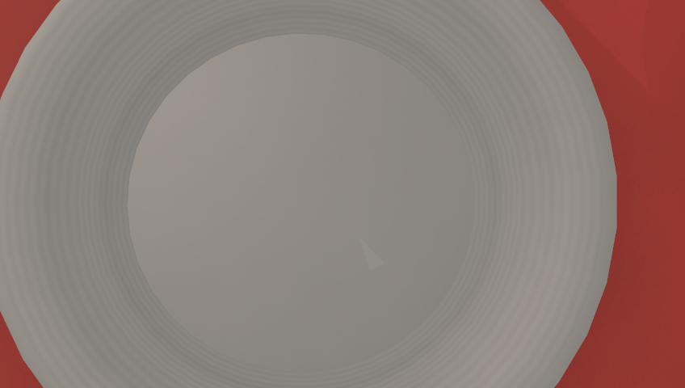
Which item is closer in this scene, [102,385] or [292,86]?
[102,385]

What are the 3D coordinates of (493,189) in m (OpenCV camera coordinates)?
(0.039, -0.001, 0.367)

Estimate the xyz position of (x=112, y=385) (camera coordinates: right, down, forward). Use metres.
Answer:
(-0.056, 0.047, 0.349)

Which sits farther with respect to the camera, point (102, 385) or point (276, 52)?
point (276, 52)

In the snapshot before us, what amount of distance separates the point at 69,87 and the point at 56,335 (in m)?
0.064

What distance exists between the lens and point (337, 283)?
0.364m

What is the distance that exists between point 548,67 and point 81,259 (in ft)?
0.422

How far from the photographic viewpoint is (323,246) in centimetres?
36.6

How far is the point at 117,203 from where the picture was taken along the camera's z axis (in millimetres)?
367

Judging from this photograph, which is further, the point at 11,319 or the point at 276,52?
the point at 276,52

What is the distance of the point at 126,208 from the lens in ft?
1.208

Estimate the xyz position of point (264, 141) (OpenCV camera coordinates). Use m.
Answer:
(-0.020, -0.014, 0.372)

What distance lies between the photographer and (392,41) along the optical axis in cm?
37.7

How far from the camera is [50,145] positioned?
363mm

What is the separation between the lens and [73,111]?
36.6cm

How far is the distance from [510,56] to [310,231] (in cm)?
6.9

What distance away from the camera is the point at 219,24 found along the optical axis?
0.376 metres

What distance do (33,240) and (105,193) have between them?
22mm

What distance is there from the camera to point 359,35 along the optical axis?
378mm

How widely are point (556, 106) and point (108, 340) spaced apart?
12.8cm

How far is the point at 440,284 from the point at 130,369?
81 millimetres
